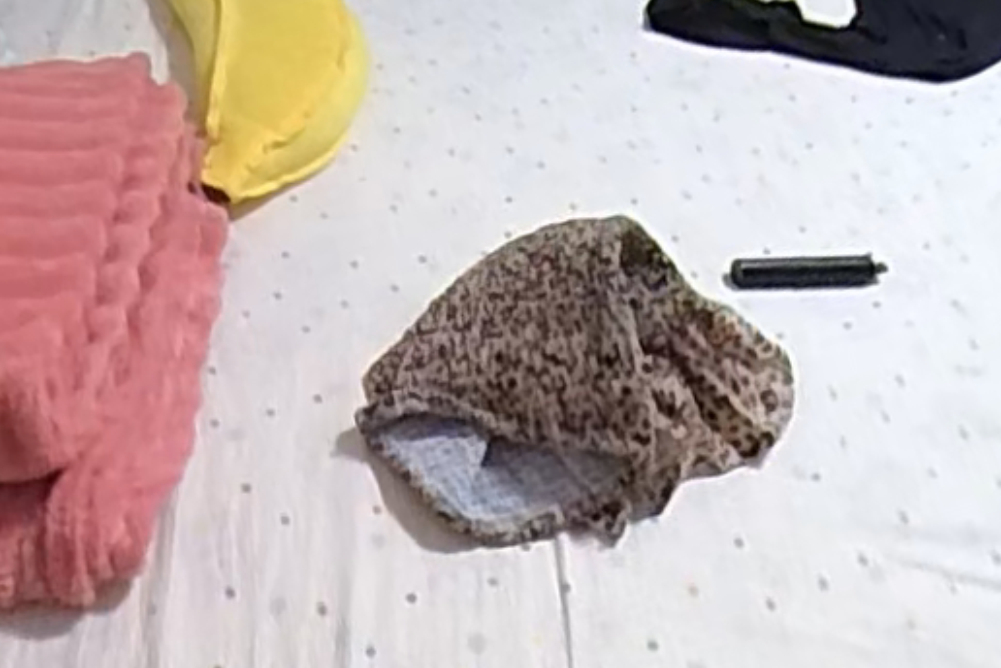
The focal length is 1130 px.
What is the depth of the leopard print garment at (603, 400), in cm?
74.4
